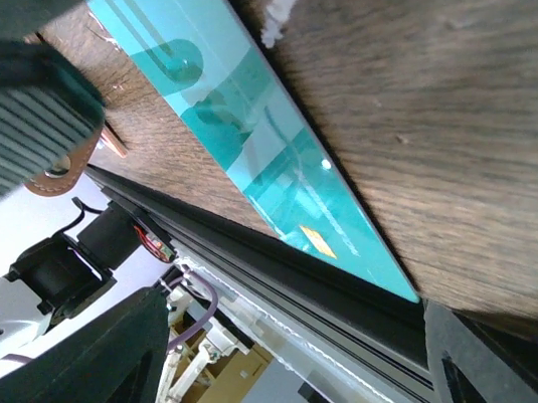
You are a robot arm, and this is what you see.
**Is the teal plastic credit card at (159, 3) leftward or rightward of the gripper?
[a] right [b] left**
b

